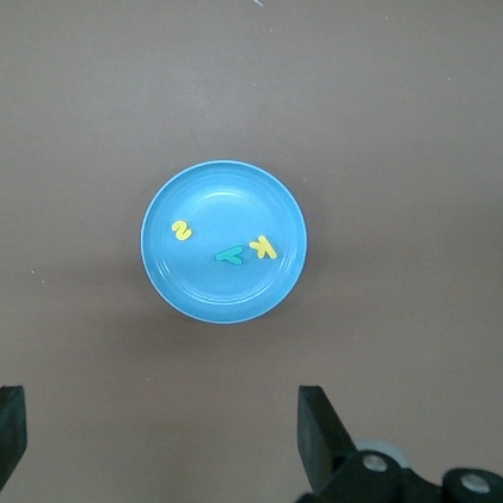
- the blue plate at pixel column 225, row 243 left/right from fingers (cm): right by 5.0
